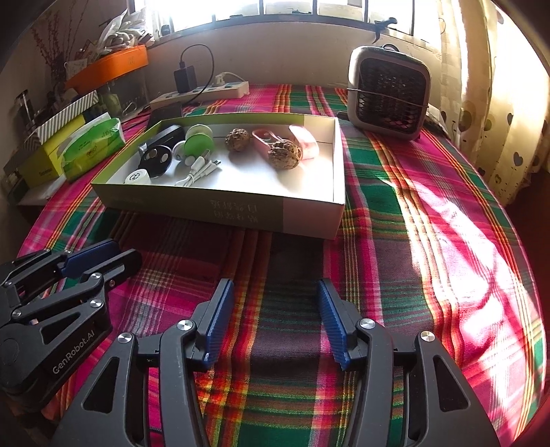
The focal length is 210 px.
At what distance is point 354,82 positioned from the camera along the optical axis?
21.9cm

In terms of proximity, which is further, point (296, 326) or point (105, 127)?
point (105, 127)

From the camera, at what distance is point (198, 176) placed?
0.654 ft

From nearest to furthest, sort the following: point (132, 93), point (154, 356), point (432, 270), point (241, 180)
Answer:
point (154, 356) < point (432, 270) < point (241, 180) < point (132, 93)

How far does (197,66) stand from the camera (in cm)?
45.5

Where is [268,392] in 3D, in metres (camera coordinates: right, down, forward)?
(-0.003, 0.086, 0.089)

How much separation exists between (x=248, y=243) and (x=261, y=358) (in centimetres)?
8.0

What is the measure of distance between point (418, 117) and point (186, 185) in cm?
30.6

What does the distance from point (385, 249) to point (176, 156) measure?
228mm

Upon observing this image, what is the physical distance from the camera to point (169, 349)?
61 mm

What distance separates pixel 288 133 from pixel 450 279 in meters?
0.228

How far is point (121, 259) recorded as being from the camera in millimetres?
118

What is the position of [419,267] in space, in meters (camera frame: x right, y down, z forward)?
(0.109, 0.027, 0.130)

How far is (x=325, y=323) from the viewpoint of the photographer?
9.9cm

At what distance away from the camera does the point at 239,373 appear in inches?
3.76

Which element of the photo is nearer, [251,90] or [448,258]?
[448,258]

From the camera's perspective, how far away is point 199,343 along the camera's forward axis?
71 mm

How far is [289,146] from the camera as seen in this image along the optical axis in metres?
0.184

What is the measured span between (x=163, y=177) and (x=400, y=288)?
24.6 centimetres

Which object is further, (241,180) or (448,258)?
(241,180)

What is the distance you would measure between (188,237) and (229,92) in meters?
0.378

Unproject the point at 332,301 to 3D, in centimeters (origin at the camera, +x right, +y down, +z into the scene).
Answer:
(2.8, 3.3, 9.4)

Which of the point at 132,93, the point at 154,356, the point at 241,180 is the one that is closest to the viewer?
the point at 154,356
